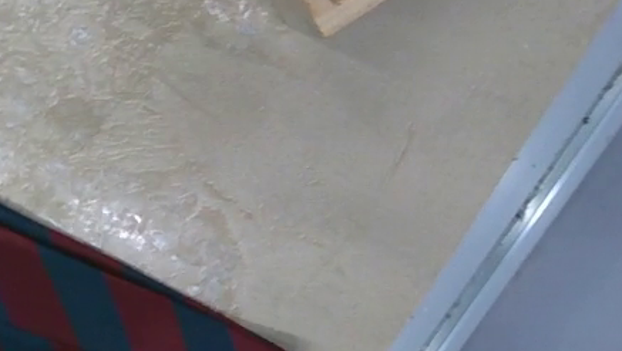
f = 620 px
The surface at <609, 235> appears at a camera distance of 27.3 cm.
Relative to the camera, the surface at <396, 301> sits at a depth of 27.2 cm.
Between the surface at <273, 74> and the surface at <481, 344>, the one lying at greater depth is the surface at <481, 344>.
